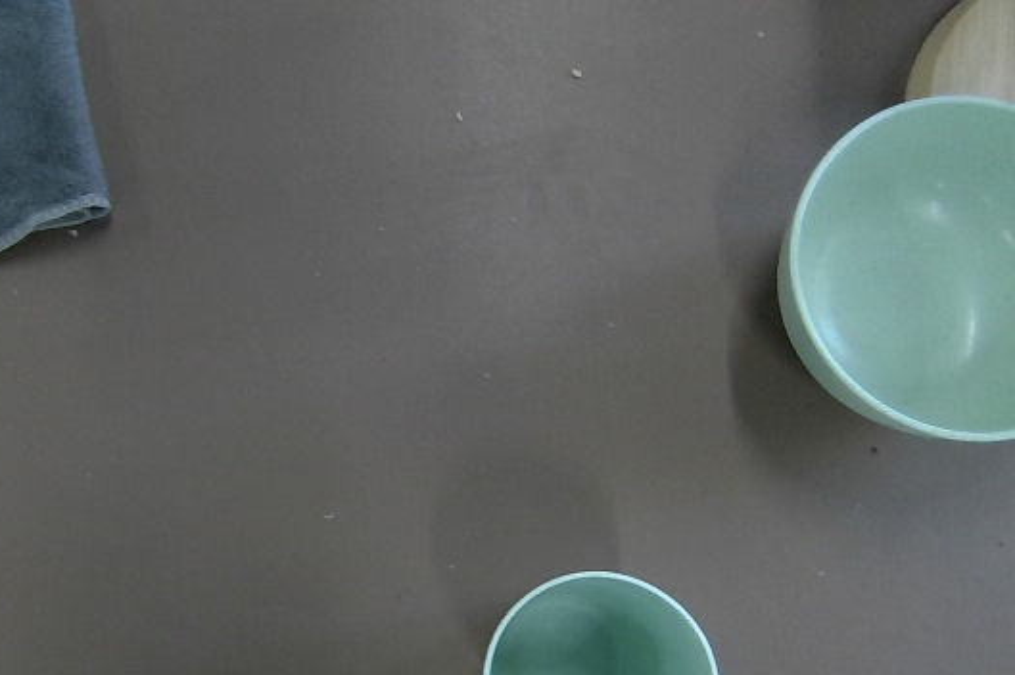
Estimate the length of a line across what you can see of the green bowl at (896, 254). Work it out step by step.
Actual size ≈ 12.5 cm
Edge pixels: (896, 106), (896, 428)
Apparent size = 428 - 106 = 322 px
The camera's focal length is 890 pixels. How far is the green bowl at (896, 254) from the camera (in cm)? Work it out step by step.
Distance = focal length × actual size / apparent size = 890 × 12.5 / 322 = 34.5 cm
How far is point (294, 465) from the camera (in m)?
0.386
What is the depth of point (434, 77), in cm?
40.4
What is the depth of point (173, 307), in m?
0.394
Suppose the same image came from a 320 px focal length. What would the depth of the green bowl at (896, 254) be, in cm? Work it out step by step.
Distance = focal length × actual size / apparent size = 320 × 12.5 / 322 = 12.4 cm
